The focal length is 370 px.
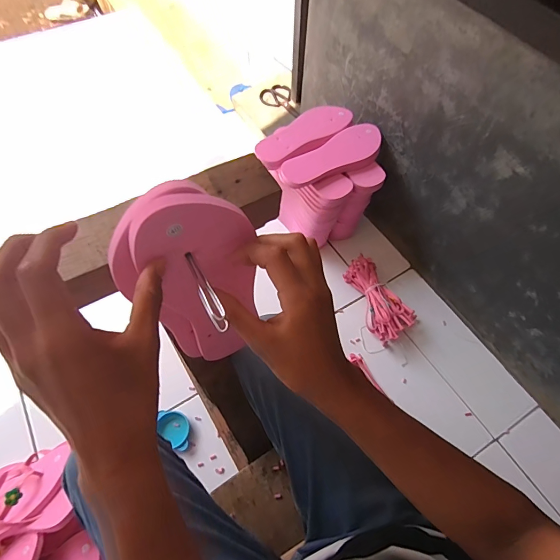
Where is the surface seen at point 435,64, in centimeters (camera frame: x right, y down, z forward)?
(27.0, -37.3, 63.6)

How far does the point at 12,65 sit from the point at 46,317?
223.8 cm

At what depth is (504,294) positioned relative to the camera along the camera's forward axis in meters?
0.721

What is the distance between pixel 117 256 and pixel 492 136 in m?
0.616

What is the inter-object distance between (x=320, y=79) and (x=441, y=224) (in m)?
0.478

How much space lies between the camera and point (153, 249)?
0.266 metres

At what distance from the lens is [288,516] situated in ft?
1.941

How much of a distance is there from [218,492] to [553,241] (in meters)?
0.682

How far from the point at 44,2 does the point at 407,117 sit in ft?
7.938

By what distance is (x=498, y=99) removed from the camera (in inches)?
22.37

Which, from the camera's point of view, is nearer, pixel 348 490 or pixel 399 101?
pixel 348 490

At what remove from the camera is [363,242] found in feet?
3.160

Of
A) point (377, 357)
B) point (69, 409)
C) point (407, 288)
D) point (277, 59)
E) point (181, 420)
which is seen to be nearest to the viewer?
point (69, 409)

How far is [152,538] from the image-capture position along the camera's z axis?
0.233m

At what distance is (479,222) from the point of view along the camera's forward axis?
701mm

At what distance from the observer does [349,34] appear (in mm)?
778

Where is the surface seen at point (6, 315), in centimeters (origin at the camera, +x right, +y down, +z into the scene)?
(-15.1, 2.0, 20.2)

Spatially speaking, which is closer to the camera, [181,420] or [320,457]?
[320,457]

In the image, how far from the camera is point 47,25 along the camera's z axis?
2.022m

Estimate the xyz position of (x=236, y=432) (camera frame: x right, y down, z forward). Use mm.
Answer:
(-70, 249, 602)

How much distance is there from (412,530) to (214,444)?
425 mm

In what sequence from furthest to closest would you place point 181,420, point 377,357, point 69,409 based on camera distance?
1. point 377,357
2. point 181,420
3. point 69,409

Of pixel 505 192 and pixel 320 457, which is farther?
pixel 505 192
